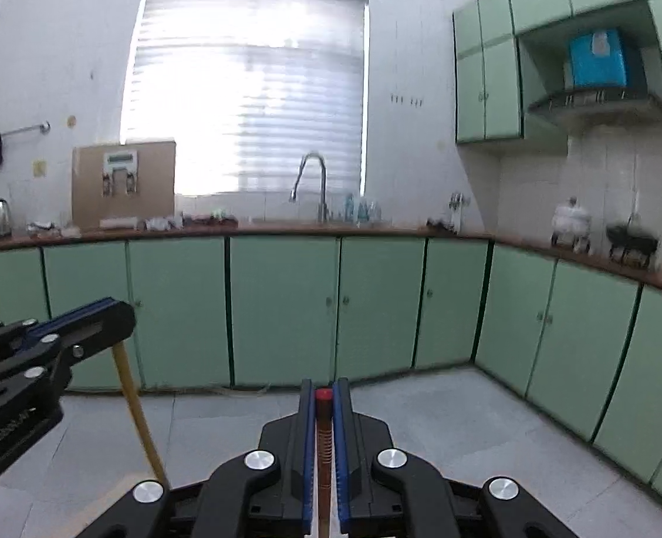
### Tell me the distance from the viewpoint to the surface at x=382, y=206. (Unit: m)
I'd say 2.234 metres.

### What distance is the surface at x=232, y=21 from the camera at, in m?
1.744 metres, roughly.

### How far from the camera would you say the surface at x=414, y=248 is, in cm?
I'd estimate 172.4 centimetres.

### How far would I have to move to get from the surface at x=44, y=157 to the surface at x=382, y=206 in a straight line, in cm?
About 211.9 centimetres, straight-line.

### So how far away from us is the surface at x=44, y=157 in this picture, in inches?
Somewhere near 60.5 inches.

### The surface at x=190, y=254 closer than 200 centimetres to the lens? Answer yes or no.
yes

